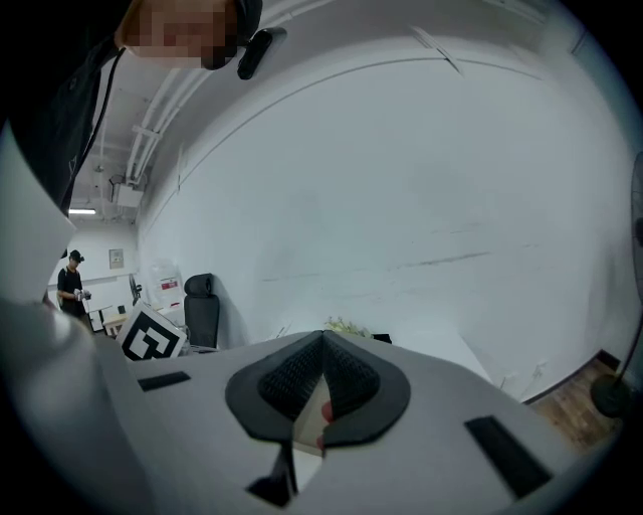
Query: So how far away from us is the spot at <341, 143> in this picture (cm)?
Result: 58.0 cm
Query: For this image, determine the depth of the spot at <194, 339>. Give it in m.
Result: 0.849 m
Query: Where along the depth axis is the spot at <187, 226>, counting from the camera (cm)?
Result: 111.6 cm
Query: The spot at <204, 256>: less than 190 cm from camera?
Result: yes
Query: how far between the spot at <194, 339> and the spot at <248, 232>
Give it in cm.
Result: 92.6 cm
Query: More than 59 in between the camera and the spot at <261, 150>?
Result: no
